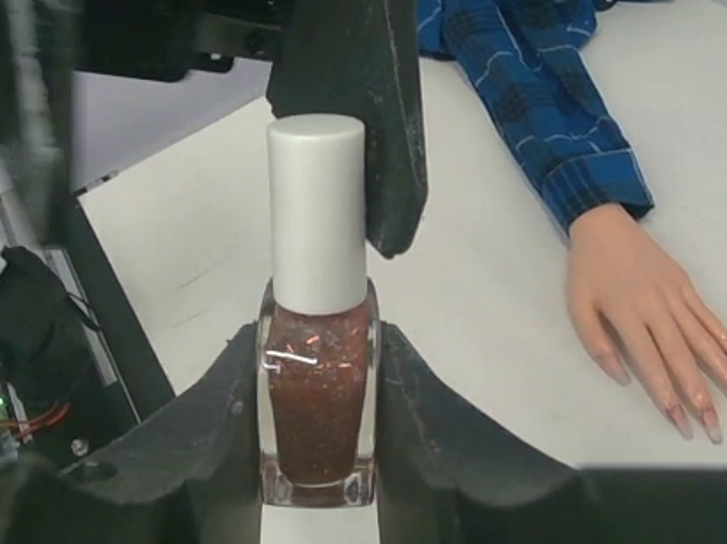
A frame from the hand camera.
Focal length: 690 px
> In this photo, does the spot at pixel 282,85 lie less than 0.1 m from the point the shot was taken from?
no
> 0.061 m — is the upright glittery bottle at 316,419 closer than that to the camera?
no
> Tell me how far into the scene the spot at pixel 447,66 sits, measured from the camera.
approximately 0.789 m
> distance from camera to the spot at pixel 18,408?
approximately 0.595 m
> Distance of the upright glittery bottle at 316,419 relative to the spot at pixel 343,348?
approximately 0.013 m
